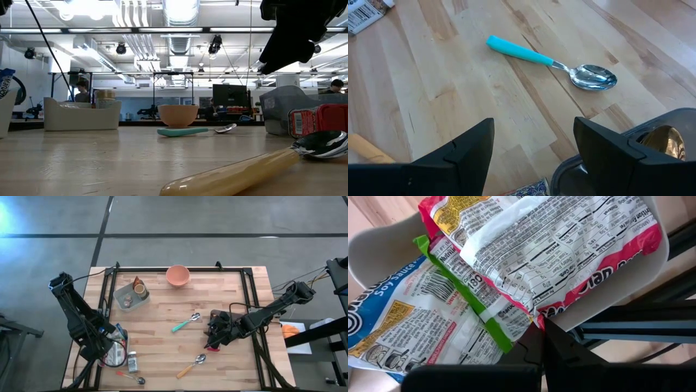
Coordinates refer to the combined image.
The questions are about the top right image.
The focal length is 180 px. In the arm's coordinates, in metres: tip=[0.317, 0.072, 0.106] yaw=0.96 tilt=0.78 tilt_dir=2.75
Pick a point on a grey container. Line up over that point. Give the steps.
Grey container: pixel (674, 119)
Going straight down, the gripper lands at: (549, 148)
Offset right in the image: about 0.103 m
Offset up in the image: about 0.012 m
Image right, in the arm's axes = (cos(yaw), sin(yaw)) = (cos(0.96), sin(0.96)) = (0.574, 0.819)
Image up, in the arm's axes = (-sin(yaw), cos(yaw)) = (-0.819, 0.574)
Move = offset right * image right + offset up * image up = 0.103 * (0.574, 0.819) + 0.012 * (-0.819, 0.574) = (0.049, 0.091) m
Goal = tip + move = (0.317, 0.072) + (0.049, 0.091) = (0.366, 0.163) m
Distance to move = sqrt(0.049^2 + 0.091^2) = 0.103 m
Lined up before moving (within 0.02 m)? 0.103 >= 0.02, so no
